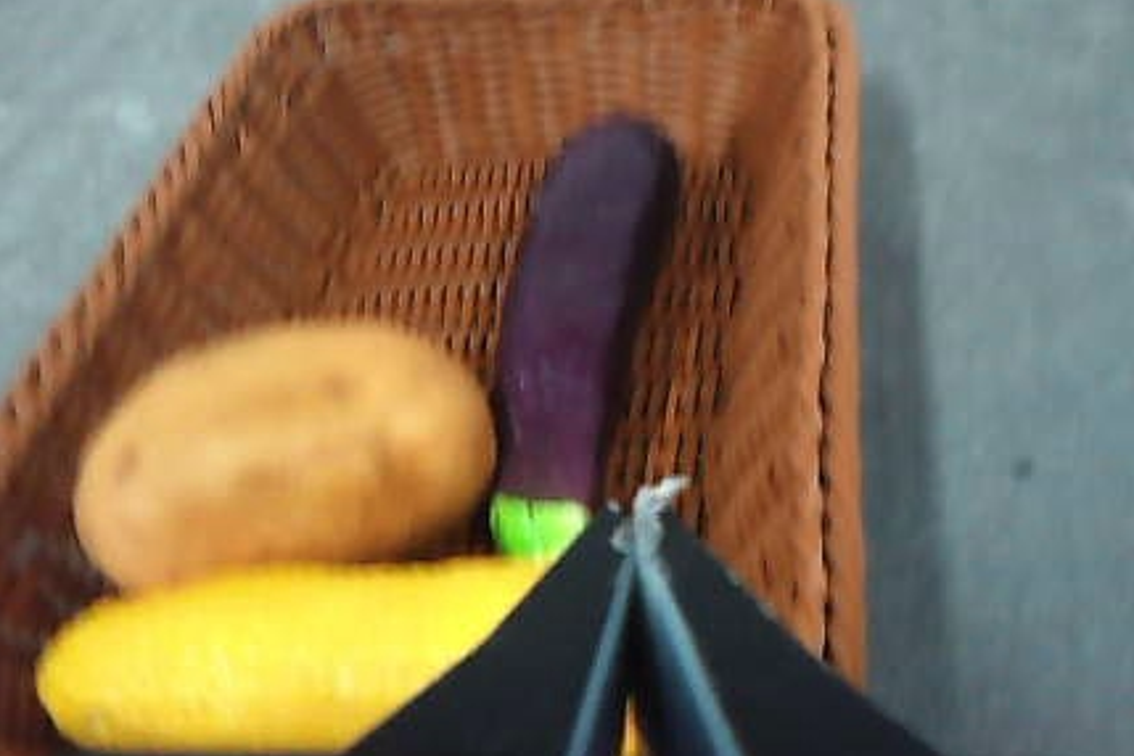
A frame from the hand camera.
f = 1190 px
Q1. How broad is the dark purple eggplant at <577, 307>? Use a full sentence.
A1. The breadth of the dark purple eggplant at <577, 307> is about 3.7 cm.

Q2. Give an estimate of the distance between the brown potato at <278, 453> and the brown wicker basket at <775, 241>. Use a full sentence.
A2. The straight-line distance between the brown potato at <278, 453> and the brown wicker basket at <775, 241> is 14.4 cm.

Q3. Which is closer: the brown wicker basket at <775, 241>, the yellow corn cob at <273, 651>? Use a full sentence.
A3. Checking the brown wicker basket at <775, 241> against the yellow corn cob at <273, 651>, the one with less depth is the yellow corn cob.

